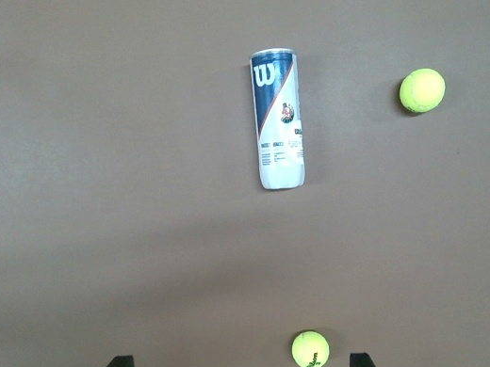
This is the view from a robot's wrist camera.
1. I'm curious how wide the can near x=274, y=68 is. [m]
Roughly 0.07 m.
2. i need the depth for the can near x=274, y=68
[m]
About 0.54 m.
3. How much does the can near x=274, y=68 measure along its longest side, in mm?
Around 208 mm long.
